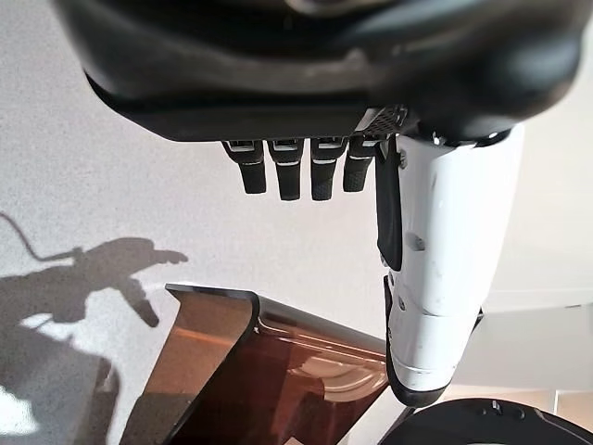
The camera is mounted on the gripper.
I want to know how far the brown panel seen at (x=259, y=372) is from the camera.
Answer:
33.3 centimetres.
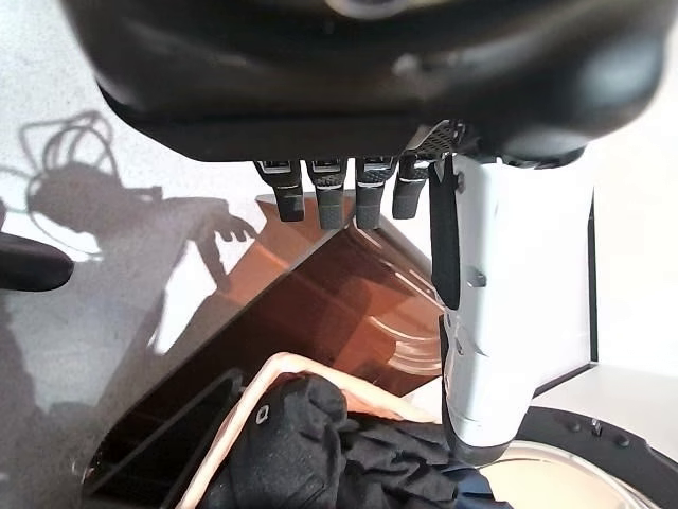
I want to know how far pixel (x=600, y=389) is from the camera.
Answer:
110.3 centimetres.
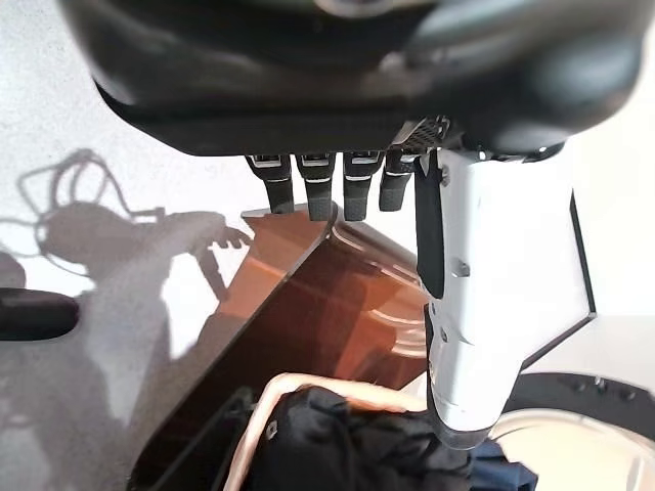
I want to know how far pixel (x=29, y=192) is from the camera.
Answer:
42.9 centimetres.
